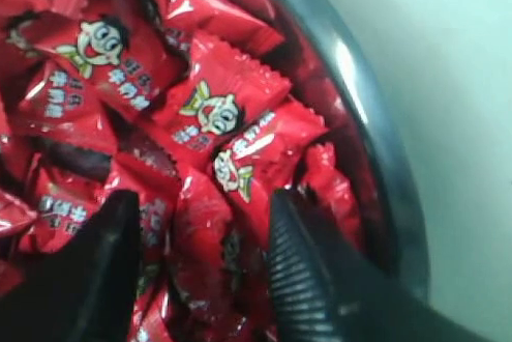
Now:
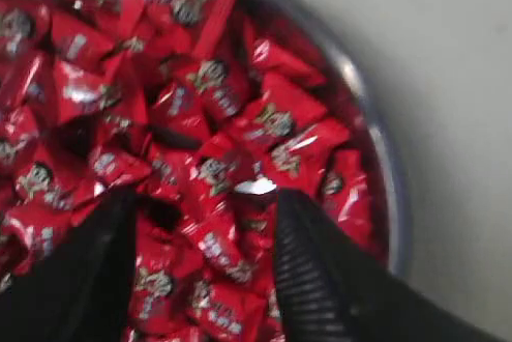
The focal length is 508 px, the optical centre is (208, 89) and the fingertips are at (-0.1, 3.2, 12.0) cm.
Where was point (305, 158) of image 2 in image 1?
[260, 168]
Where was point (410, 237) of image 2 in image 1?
[424, 275]
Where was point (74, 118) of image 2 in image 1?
out of view
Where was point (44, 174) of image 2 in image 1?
out of view
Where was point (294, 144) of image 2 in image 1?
[243, 147]
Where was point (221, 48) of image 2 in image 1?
out of view
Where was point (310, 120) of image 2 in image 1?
[266, 105]
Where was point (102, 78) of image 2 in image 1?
out of view
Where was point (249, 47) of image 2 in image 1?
out of view
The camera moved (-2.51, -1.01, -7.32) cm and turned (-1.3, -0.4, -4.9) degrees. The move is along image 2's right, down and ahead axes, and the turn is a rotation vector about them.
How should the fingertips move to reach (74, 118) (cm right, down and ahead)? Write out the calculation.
In image 1: out of view, so can't triangulate
Depth by eye: about 20.7 cm
Right of the camera = (x - centre x) * depth / focal length = (74 - 208) * 20.7 / 508 = -5.5 cm
Down from the camera = (y - centre y) * depth / focal length = (118 - 89) * 20.7 / 508 = 1.2 cm
Offset = (right, down, depth) - fingertips = (-5.5, 1.2, 20.7) - (-0.1, 3.2, 12.0) = (-5.4, -2.0, 8.7) cm
Would closing now pinch that exact spot? no
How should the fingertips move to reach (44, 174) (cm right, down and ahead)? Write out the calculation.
In image 1: out of view, so can't triangulate
Depth by eye: about 19.7 cm
Right of the camera = (x - centre x) * depth / focal length = (44 - 208) * 19.7 / 508 = -6.4 cm
Down from the camera = (y - centre y) * depth / focal length = (174 - 89) * 19.7 / 508 = 3.3 cm
Offset = (right, down, depth) - fingertips = (-6.4, 3.3, 19.7) - (-0.1, 3.2, 12.0) = (-6.3, 0.1, 7.7) cm
Would closing now pinch that exact spot? no
